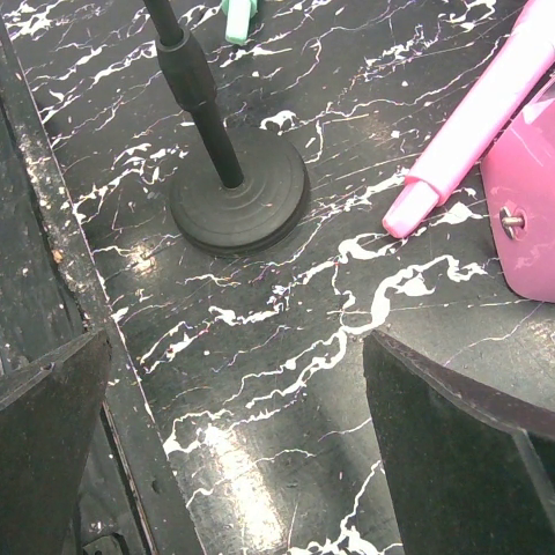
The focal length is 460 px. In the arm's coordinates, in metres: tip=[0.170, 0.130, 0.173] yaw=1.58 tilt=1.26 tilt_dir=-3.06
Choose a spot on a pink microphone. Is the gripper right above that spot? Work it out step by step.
Pink microphone: at (550, 26)
Going straight down, the gripper lands at: (290, 404)
Offset right in the image ≈ 0.193 m
Offset up in the image ≈ 0.238 m
Image right, in the arm's axes = (cos(yaw), sin(yaw)) = (cos(1.58), sin(1.58)) = (-0.009, 1.000)
Image up, in the arm's axes = (-sin(yaw), cos(yaw)) = (-1.000, -0.009)
Move = offset right × image right + offset up × image up = 0.193 × (-0.009, 1.000) + 0.238 × (-1.000, -0.009) = (-0.240, 0.191) m
Target = tip + move = (0.170, 0.130) + (-0.240, 0.191) = (-0.070, 0.321) m
Length of the move = √((-0.240)² + 0.191²) = 0.307 m
Lined up (within 0.02 m)? 0.307 ≥ 0.02, so no
